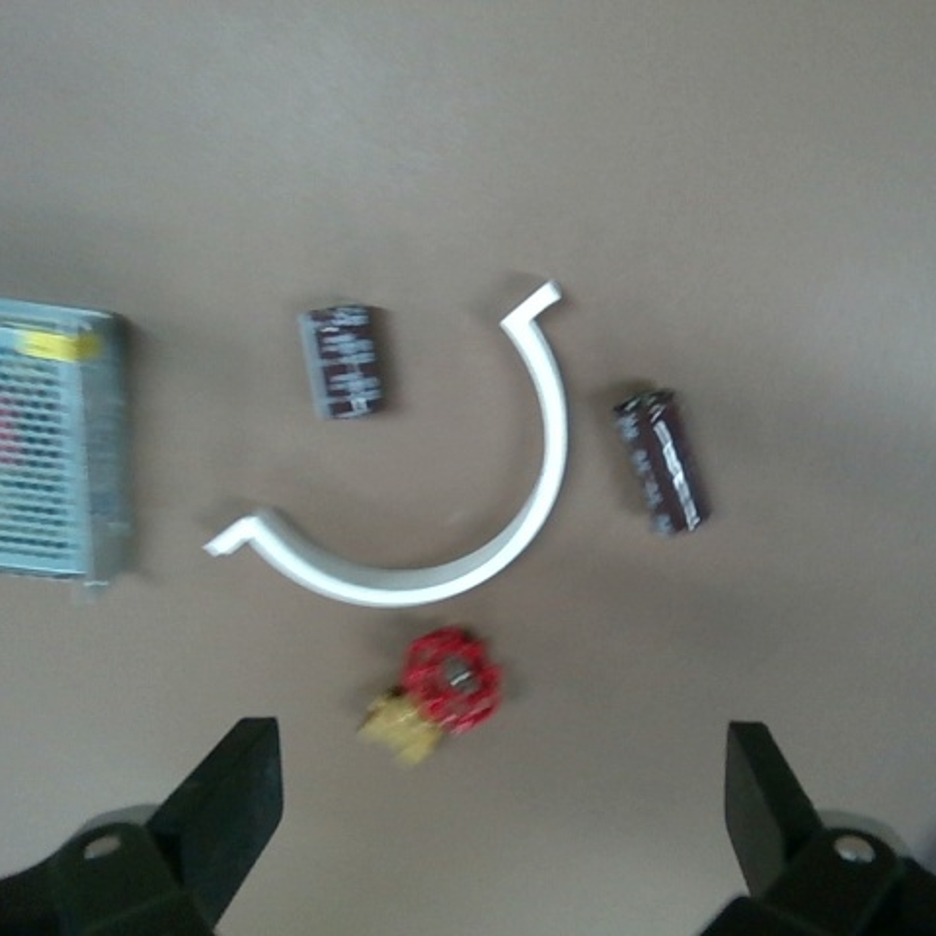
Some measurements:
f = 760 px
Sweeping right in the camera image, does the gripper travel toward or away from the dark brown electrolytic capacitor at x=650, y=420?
Toward.
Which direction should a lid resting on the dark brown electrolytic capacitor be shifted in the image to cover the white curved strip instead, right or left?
Left.
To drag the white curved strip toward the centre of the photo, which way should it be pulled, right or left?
Right.
